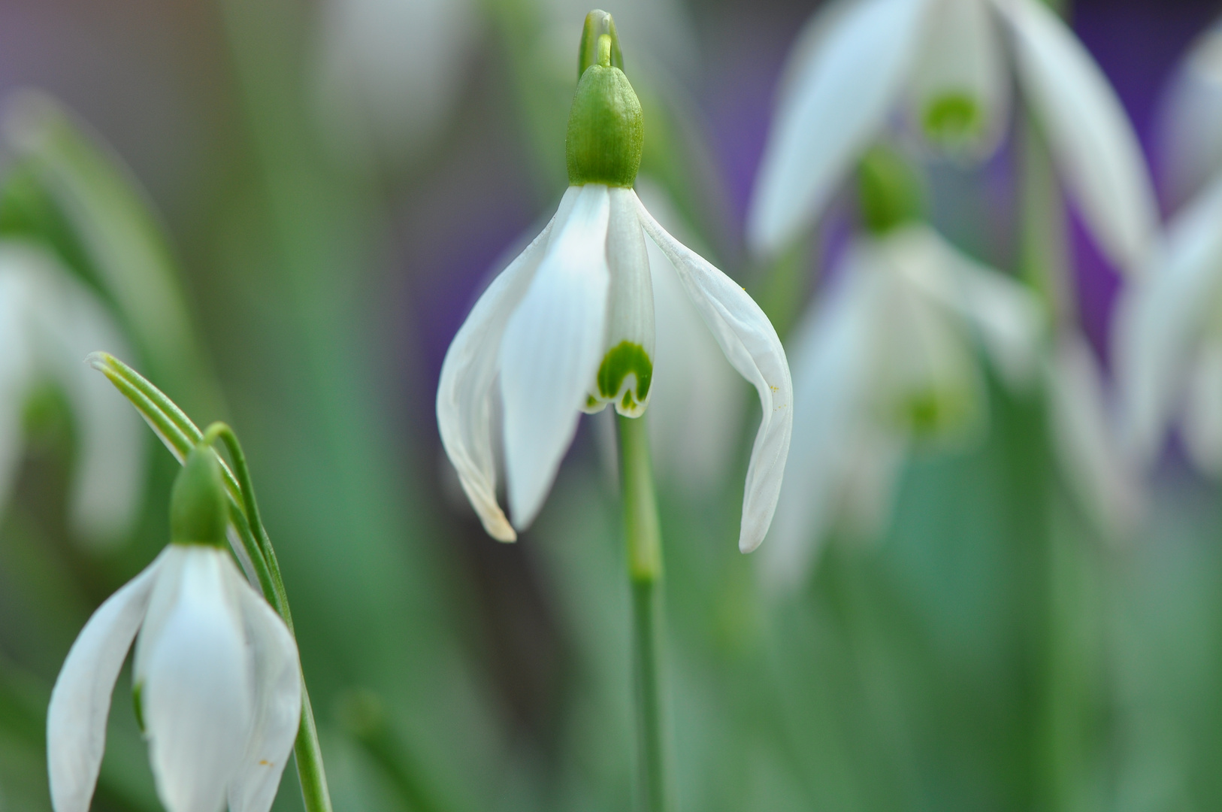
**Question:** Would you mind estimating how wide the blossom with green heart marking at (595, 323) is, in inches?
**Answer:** I'd put it at 0.7 inches.

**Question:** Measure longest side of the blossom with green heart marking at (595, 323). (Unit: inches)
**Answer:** About 1.2 inches.

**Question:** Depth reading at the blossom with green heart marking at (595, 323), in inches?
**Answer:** I'd say 3.8 inches.

